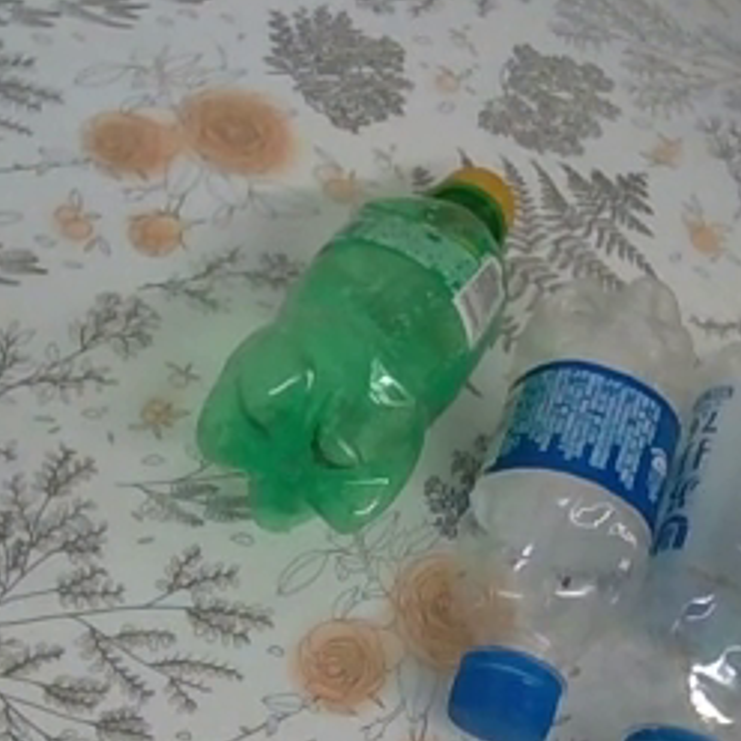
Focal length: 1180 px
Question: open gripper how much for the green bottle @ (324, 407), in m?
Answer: 0.057 meters

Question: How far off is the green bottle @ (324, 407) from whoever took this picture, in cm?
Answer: 31.5 centimeters

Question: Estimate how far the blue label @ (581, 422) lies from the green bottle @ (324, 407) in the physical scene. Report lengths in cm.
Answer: 8.3 centimeters

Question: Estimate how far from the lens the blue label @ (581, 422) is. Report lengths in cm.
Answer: 35.1 centimeters

